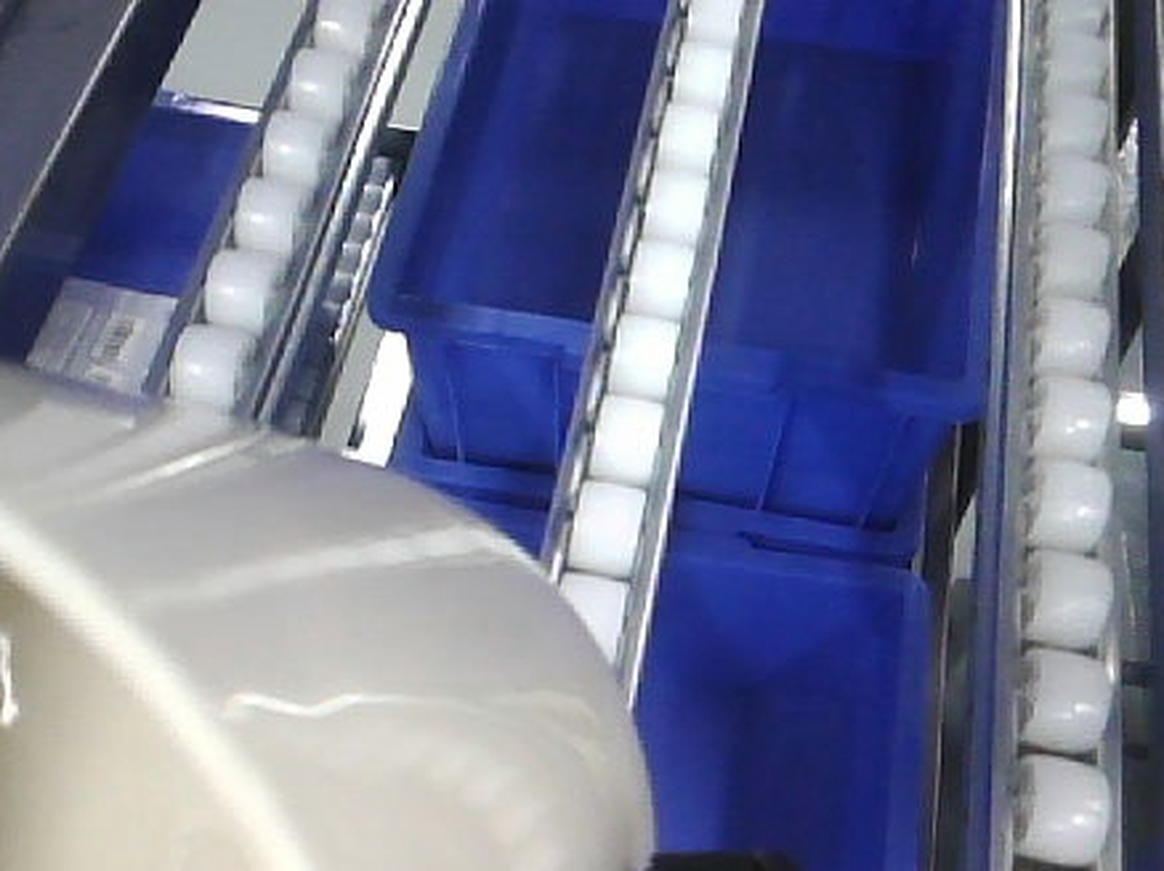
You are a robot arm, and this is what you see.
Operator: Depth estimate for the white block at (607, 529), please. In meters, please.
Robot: 0.424 meters
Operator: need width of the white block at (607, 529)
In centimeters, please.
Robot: 2.2 centimeters
